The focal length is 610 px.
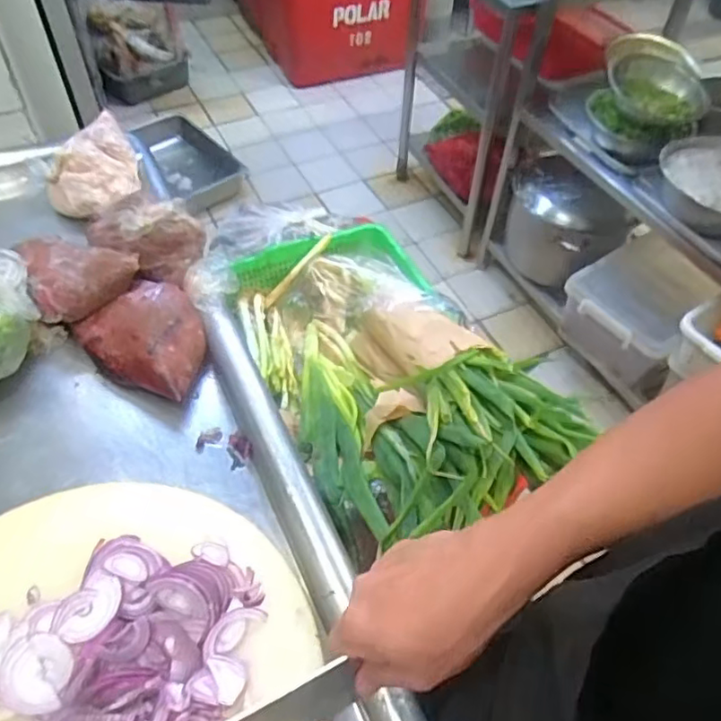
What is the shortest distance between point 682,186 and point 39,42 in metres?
1.223

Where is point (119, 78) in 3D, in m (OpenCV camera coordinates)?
(-0.904, -1.058, 2.273)

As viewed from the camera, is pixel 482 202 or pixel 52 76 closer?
pixel 52 76

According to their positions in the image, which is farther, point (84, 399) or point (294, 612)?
point (84, 399)

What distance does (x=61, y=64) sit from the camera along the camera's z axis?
1.071 meters

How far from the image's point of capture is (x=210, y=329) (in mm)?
741

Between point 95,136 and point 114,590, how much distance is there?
719 millimetres

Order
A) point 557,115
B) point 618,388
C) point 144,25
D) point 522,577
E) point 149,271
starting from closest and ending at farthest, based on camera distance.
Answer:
point 522,577 < point 149,271 < point 557,115 < point 618,388 < point 144,25

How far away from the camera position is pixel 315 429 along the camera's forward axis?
2.897 feet

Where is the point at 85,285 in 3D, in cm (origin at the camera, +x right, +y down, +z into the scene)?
(-32.7, -8.9, 72.1)

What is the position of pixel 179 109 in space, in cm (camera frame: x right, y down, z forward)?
(-71.9, -99.7, 241.0)

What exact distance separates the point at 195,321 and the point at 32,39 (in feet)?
2.166

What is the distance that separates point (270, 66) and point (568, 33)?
1.287 m

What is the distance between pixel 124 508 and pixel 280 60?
2353 millimetres

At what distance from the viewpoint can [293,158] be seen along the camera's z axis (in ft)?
7.576

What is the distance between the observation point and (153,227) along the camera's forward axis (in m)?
0.763

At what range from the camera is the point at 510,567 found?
343mm

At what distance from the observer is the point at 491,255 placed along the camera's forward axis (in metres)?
1.924

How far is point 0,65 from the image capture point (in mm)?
870

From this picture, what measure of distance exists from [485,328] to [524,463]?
113.9cm

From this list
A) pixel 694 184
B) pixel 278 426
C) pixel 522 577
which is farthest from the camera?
pixel 694 184

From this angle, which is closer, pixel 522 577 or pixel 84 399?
pixel 522 577

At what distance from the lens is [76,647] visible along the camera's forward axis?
0.460 metres
